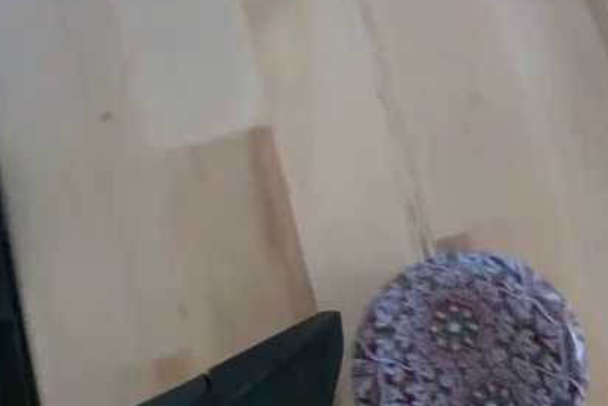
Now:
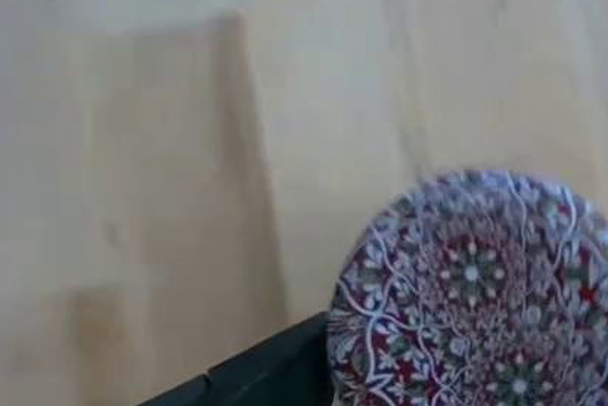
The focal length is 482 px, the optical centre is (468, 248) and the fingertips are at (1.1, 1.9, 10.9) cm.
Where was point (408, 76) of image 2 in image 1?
[407, 158]
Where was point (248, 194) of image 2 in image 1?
[287, 268]
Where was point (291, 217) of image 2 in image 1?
[323, 283]
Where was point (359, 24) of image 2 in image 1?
[364, 121]
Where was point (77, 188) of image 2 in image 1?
[150, 274]
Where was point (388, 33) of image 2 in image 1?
[388, 125]
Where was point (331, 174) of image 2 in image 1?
[352, 244]
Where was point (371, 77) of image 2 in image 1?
[377, 162]
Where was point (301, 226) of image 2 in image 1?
[332, 289]
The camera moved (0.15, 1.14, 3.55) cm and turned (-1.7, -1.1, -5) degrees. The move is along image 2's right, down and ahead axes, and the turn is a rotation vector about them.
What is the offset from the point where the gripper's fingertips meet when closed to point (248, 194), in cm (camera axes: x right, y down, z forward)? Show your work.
Match in image 1: (287, 268)
Lens distortion: small
Corrected for the turn = (287, 268) rotated by (1.7, 1.1, 5) degrees = (297, 238)
Parallax in x = 297 - 248 = 49 px
Pixels from centre = 297 - 468 = -171 px
Depth = (focal length × move right - pixels from centre × move ahead) / parallax = (482 × 0.15 - (-171) × 3.55) / 49 = (72.3 - (-607.05)) / 49 = 679.35 / 49 = 13.9 cm
Right of the camera = (x - centre x) × depth / focal length = (248 - 468) × 13.9 / 482 = -6.3 cm
Down from the camera = (y - centre y) × depth / focal length = (194 - 248) × 13.9 / 482 = -1.6 cm
Offset = (right, down, depth) - fingertips = (-6.3, -1.6, 13.9) - (1.1, 1.9, 10.9) = (-7.4, -3.5, 3.0) cm
Would the fingertips close on that exact spot? no
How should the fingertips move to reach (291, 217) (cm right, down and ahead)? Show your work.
Match in image 1: (323, 283)
Lens distortion: small
Corrected for the turn = (323, 283) rotated by (1.7, 1.1, 5) degrees = (331, 256)
Parallax in x = 331 - 291 = 40 px
Pixels from centre = 331 - 468 = -137 px
Depth = (focal length × move right - pixels from centre × move ahead) / parallax = (482 × 0.15 - (-137) × 3.55) / 40 = (72.3 - (-486.35)) / 40 = 558.65 / 40 = 14.0 cm
Right of the camera = (x - centre x) × depth / focal length = (291 - 468) × 14.0 / 482 = -5.1 cm
Down from the camera = (y - centre y) × depth / focal length = (217 - 248) × 14.0 / 482 = -0.9 cm
Offset = (right, down, depth) - fingertips = (-5.1, -0.9, 14.0) - (1.1, 1.9, 10.9) = (-6.2, -2.8, 3.1) cm
Would the fingertips close on that exact spot? no
